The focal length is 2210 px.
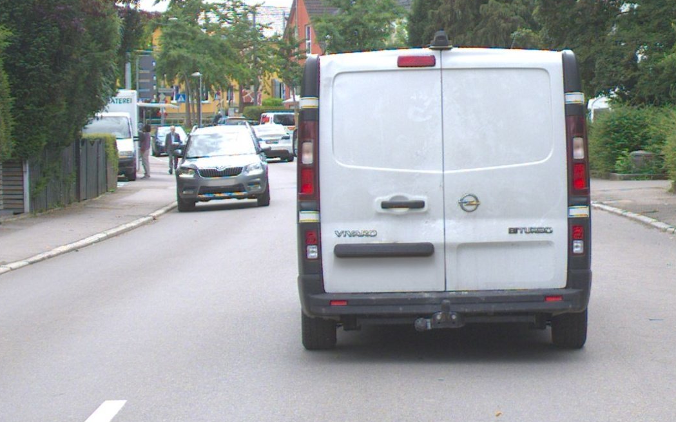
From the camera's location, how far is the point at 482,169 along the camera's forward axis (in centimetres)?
1319

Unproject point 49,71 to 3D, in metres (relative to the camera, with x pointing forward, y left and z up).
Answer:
(38.56, 5.01, 2.40)

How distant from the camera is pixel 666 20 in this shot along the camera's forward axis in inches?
2165

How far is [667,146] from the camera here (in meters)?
52.7

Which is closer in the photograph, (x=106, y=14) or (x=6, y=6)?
(x=6, y=6)

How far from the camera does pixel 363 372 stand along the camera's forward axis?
13.6m

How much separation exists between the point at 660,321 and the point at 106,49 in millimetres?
26380

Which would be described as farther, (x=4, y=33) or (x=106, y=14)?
(x=106, y=14)

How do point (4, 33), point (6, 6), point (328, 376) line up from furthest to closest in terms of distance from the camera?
point (6, 6) → point (4, 33) → point (328, 376)

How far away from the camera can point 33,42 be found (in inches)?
1499

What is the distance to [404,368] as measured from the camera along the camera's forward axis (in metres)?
13.7

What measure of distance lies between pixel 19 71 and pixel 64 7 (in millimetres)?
4056

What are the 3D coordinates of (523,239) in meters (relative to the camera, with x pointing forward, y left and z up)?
(13.19, -1.11, -0.17)

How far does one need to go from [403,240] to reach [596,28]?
4544 cm

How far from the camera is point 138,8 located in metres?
40.7

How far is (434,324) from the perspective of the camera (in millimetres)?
13140

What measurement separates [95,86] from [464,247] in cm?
2820

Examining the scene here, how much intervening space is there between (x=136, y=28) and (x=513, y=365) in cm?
2911

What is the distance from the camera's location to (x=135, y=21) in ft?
138

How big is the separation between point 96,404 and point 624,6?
48856 millimetres

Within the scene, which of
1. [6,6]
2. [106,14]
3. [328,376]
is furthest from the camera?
[106,14]

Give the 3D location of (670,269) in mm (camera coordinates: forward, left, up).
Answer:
(21817, -3296, -583)
